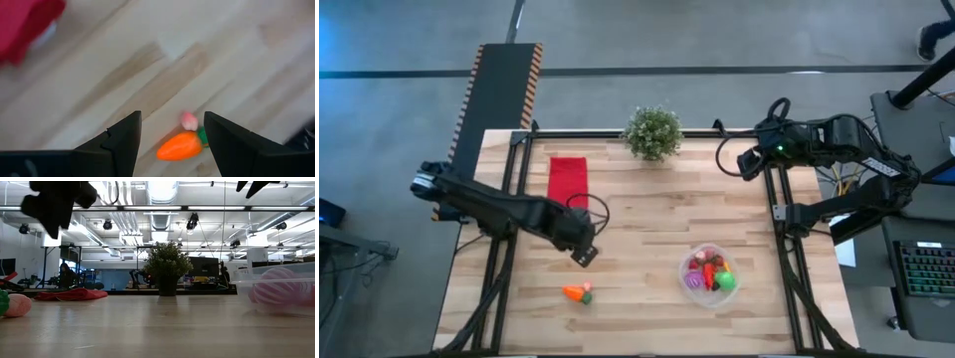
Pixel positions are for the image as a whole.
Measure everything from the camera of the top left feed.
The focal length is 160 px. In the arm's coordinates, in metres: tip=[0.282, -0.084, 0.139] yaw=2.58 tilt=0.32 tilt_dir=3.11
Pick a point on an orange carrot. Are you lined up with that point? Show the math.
Orange carrot: at (180, 146)
Spot straight below the gripper: (138, 84)
Offset right in the picture: about 0.063 m
Offset up in the picture: about -0.103 m
Picture right, in the arm's axes = (cos(yaw), sin(yaw)) = (cos(2.58), sin(2.58)) = (-0.846, 0.533)
Picture up, in the arm's axes = (-sin(yaw), cos(yaw)) = (-0.533, -0.846)
Move = offset right * picture right + offset up * picture up = 0.063 * (-0.846, 0.533) + (-0.103) * (-0.533, -0.846) = (0.002, 0.121) m
New position = tip + move = (0.282, -0.084) + (0.002, 0.121) = (0.284, 0.037) m
Distance to move = sqrt(0.002^2 + 0.121^2) = 0.121 m
Lined up (within 0.02 m)? 0.121 >= 0.02, so no
